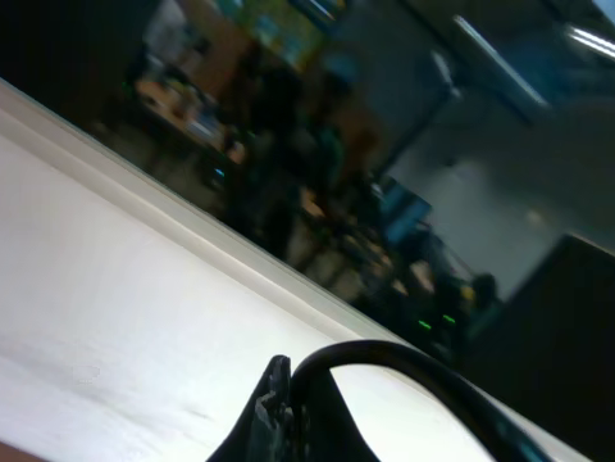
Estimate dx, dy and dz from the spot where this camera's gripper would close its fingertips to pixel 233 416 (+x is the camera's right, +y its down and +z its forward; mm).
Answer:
(-95, 207, 444)

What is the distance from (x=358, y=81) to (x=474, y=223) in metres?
1.275

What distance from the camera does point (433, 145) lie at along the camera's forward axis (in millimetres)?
2892

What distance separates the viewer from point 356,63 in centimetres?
268.3

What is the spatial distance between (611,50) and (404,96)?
1.194m

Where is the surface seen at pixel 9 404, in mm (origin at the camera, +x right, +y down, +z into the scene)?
(-368, 214, 507)

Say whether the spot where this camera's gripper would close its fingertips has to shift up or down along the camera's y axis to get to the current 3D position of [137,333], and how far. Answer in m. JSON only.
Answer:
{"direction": "down", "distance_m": 0.087}

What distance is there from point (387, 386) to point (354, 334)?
3.69 inches

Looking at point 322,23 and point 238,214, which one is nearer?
point 238,214

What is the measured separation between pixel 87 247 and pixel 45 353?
0.150 metres

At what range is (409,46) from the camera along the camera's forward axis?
2716 millimetres

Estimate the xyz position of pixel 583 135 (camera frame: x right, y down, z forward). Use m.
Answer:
(1.858, -0.642, 2.776)

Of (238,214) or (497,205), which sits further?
(497,205)

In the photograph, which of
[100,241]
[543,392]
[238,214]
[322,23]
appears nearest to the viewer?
[100,241]

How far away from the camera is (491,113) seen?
287.8 centimetres

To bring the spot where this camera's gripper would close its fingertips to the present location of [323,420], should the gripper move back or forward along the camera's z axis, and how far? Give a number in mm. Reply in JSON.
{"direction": "back", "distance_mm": 30}

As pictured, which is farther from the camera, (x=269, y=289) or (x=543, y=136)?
(x=543, y=136)

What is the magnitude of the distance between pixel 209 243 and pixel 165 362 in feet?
0.537

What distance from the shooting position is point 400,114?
9.241 ft

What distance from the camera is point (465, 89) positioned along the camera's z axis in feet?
9.320

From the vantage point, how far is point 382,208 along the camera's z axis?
253.7 centimetres

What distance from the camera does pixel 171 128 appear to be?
2.155 meters

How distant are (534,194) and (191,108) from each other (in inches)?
90.85

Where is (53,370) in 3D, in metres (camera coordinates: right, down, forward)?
(-0.306, 0.168, 0.497)

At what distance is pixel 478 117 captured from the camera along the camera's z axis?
2881mm

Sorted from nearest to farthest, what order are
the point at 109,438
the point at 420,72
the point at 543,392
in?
the point at 109,438 → the point at 543,392 → the point at 420,72

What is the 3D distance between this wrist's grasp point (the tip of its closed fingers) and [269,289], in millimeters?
398
